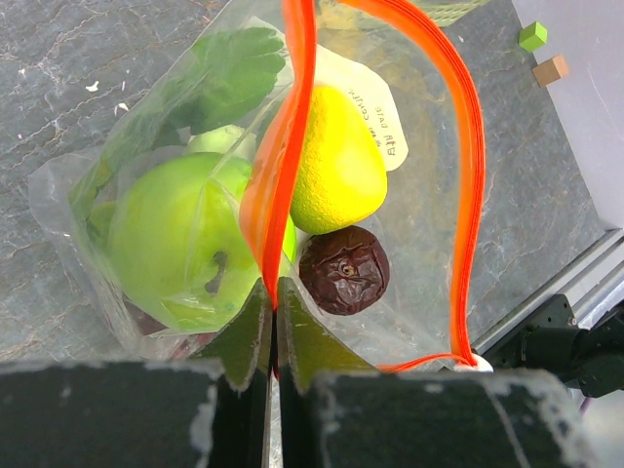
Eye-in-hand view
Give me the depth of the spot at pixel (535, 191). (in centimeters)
57.7cm
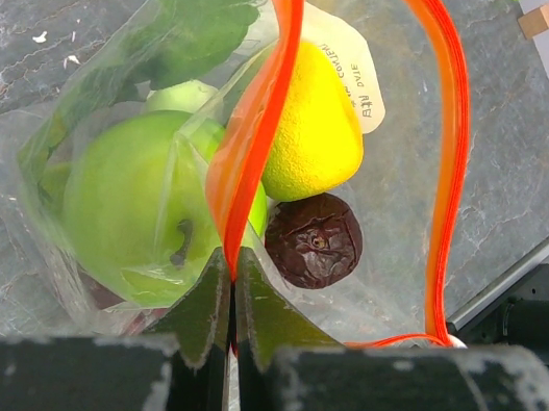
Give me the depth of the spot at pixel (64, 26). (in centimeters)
30.9cm
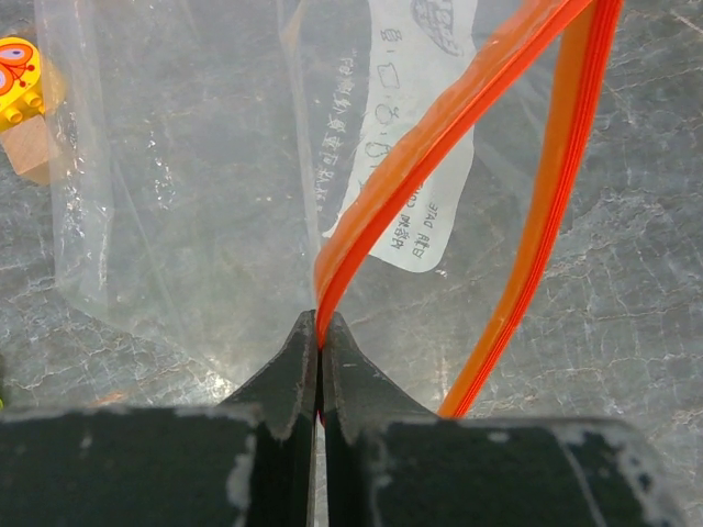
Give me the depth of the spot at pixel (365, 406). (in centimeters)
7.9cm
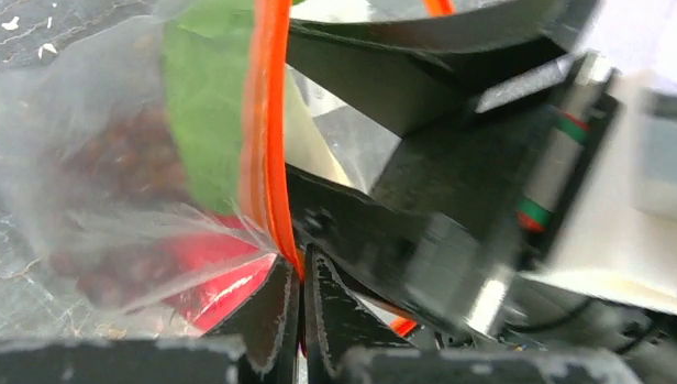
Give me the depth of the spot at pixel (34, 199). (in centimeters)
29.3cm
